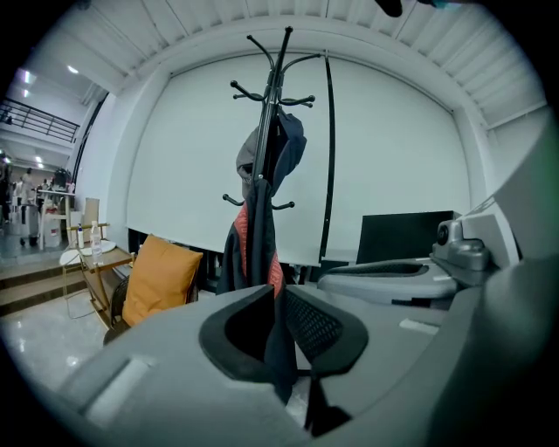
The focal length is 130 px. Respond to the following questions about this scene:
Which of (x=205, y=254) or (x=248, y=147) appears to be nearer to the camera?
(x=248, y=147)

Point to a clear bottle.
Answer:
(95, 241)

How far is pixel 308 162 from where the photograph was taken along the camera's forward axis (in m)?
0.71

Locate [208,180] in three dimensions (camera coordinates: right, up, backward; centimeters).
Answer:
(-45.1, 26.3, -75.6)

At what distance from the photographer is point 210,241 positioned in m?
0.76

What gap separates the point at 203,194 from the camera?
2.489 feet

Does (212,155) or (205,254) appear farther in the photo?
(205,254)

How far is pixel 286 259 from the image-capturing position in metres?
0.73

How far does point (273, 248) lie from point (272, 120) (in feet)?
1.20

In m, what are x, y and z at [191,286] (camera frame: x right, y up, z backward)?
(-0.410, -0.305, -0.513)

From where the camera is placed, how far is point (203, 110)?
2.495ft

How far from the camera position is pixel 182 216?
2.533ft

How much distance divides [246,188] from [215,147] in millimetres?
573

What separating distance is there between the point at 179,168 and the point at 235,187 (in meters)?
0.49

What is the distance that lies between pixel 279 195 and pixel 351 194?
42.2 cm

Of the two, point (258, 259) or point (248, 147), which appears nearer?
point (258, 259)

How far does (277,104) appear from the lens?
32.7cm

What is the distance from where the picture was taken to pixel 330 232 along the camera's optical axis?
71.5cm
